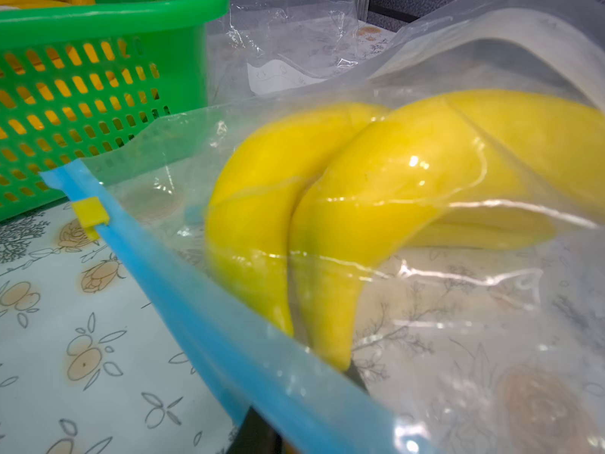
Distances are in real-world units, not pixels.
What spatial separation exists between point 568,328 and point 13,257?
0.30 metres

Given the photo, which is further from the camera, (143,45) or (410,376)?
(143,45)

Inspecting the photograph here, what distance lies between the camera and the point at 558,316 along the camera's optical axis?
0.432 feet

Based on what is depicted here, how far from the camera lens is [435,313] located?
13.2 centimetres

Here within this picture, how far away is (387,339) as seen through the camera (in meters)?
0.12

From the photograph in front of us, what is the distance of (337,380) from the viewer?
0.07 metres

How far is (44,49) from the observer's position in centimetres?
11.6

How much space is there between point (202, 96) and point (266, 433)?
0.19 metres

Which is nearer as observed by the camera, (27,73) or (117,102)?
(27,73)

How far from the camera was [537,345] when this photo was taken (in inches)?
4.83

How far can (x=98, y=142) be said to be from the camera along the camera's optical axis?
158 millimetres

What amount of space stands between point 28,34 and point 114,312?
0.12 meters

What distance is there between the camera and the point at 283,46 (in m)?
0.40

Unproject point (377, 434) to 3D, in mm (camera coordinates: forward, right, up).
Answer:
(63, 19, -48)

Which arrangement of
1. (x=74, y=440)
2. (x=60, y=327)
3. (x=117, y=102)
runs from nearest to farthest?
1. (x=74, y=440)
2. (x=60, y=327)
3. (x=117, y=102)

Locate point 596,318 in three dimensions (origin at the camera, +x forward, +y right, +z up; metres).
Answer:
(0.132, 0.156, -0.045)

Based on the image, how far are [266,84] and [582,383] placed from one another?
0.30 m

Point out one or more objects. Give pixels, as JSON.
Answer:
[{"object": "banana", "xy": [372, 189]}, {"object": "yellow slider", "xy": [91, 214]}]
